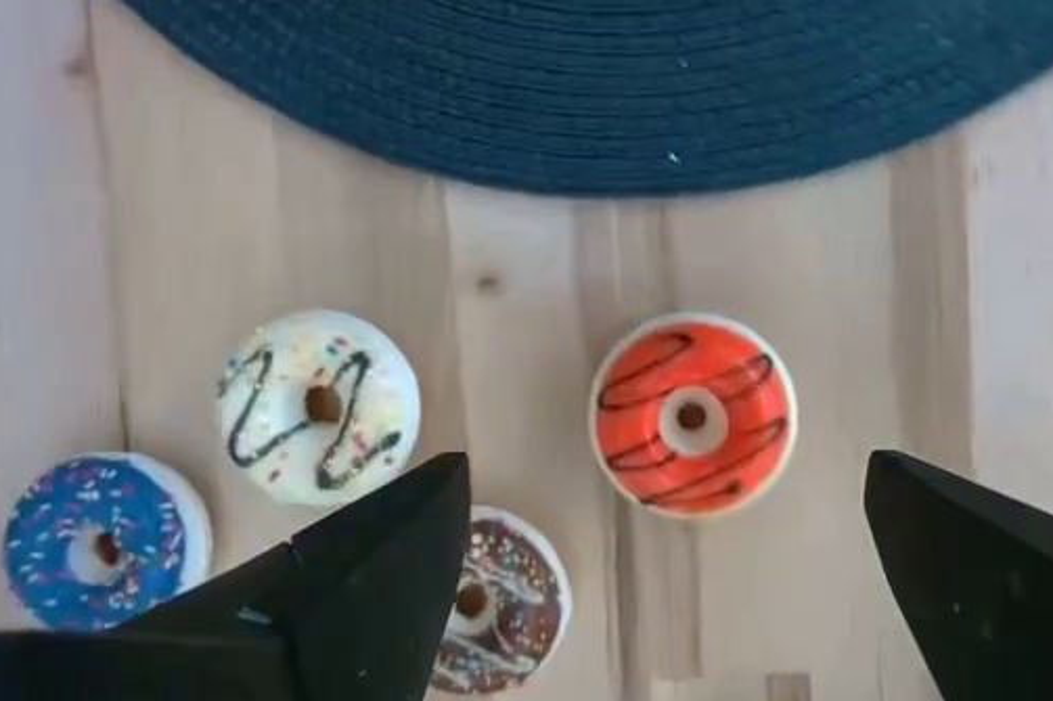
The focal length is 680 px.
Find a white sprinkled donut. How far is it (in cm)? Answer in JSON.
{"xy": [315, 404], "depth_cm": 17.0}
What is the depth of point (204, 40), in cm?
17.0
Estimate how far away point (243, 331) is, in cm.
17.8
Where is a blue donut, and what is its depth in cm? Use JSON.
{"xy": [107, 538], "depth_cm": 17.1}
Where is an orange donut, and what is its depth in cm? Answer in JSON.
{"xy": [691, 415], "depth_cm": 15.9}
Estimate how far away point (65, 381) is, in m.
0.181
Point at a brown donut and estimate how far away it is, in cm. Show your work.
Location: (501, 597)
Opposite edges: (489, 694), (530, 525)
Apparent size = √((530 - 489)² + (694 - 525)²) = 174 px
Real size ≈ 4.2 cm
Distance = focal length · real size / apparent size = 680 · 4.2 / 174 = 16.4 cm
